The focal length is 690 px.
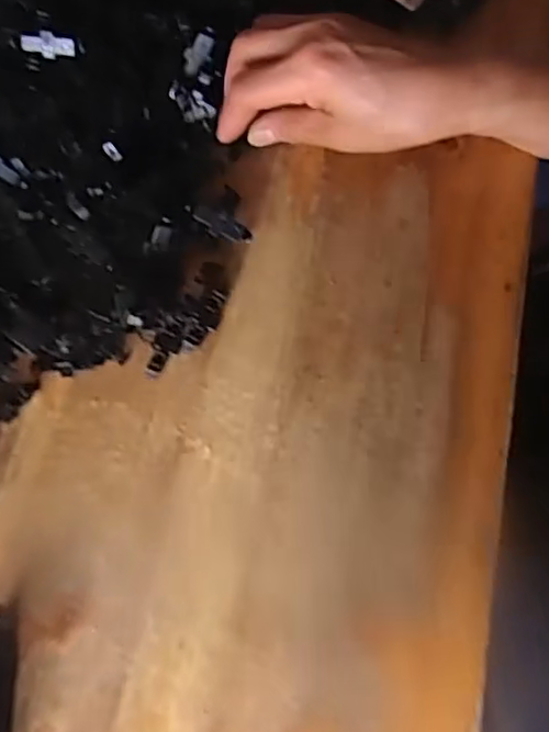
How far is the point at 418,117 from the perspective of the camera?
296 mm

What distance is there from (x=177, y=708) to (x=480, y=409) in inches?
6.93

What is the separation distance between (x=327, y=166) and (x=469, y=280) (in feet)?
0.31

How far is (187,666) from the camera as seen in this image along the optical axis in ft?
1.07

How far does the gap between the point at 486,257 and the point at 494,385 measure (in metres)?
0.06

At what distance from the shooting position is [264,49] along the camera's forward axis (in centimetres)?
30.7

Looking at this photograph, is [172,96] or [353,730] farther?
[172,96]

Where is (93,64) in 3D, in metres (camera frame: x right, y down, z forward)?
(-0.093, -0.156, 0.331)

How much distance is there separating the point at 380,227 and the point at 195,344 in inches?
4.34

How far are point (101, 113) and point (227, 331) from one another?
0.424ft

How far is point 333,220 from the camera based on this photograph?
1.147 feet

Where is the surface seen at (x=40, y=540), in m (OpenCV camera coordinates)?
(-0.103, 0.071, 0.339)

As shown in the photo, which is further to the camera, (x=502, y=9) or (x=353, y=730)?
(x=502, y=9)

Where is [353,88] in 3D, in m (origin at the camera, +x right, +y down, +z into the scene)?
(0.036, -0.126, 0.289)

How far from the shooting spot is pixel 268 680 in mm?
321

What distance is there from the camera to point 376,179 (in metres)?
0.35

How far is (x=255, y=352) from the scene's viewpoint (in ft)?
1.12

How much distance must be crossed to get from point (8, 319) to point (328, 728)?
223 millimetres

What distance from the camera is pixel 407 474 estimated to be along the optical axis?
1.071 feet

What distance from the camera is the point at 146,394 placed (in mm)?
345
